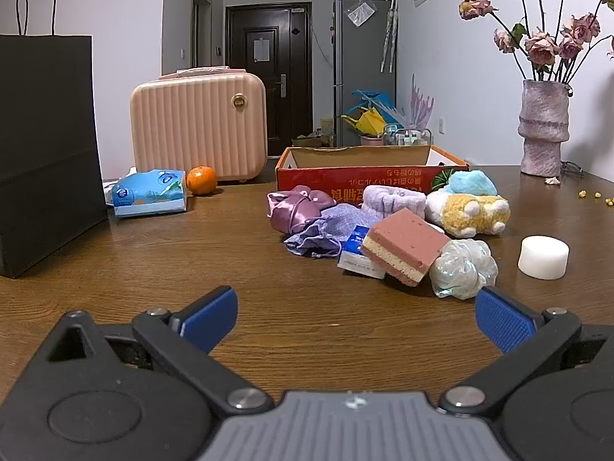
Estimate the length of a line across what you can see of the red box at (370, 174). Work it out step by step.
Actual size ≈ 27.1 cm
Endpoints: (276, 176), (437, 174)
Apparent size = √((437 - 276)² + (176 - 174)²) = 161 px
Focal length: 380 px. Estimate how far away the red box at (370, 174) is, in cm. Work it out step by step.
Distance from the camera = focal length · actual size / apparent size = 380 · 27.1 / 161 = 64.0 cm
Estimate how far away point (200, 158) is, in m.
0.762
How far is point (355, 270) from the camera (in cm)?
40.5
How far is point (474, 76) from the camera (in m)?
1.737
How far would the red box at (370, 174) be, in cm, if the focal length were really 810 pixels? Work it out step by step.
Distance from the camera = focal length · actual size / apparent size = 810 · 27.1 / 161 = 136.3 cm
